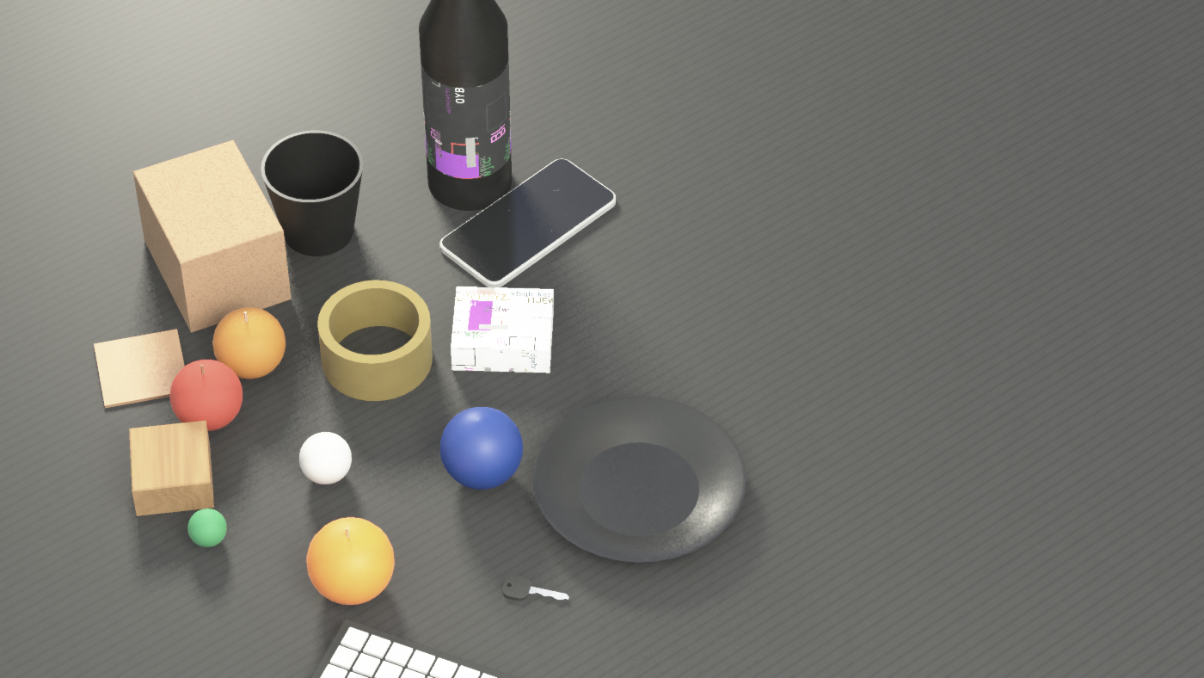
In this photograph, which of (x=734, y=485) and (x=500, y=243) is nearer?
(x=734, y=485)

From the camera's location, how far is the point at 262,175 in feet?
8.099

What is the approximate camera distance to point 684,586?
7.469ft

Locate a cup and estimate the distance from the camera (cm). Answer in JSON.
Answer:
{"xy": [314, 189], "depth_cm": 254.1}

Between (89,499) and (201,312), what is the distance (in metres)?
0.204

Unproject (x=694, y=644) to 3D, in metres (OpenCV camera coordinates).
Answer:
(0.072, 0.239, 2.239)

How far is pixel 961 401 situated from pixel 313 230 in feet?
1.895

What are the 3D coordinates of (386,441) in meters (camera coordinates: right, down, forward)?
(-0.179, 0.085, 2.375)

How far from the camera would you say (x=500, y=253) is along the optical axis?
2.508m

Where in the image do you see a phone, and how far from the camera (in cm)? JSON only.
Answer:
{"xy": [527, 223], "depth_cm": 253.3}

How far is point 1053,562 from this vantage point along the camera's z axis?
2294mm

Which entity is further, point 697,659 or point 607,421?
point 607,421

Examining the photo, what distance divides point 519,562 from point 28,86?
28.55 inches

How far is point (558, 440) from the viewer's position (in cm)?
235.6

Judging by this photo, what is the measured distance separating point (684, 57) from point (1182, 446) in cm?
62.4

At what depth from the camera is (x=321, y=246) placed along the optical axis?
2.504 meters

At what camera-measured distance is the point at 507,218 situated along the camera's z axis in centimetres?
253.6

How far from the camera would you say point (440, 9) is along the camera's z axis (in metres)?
2.405
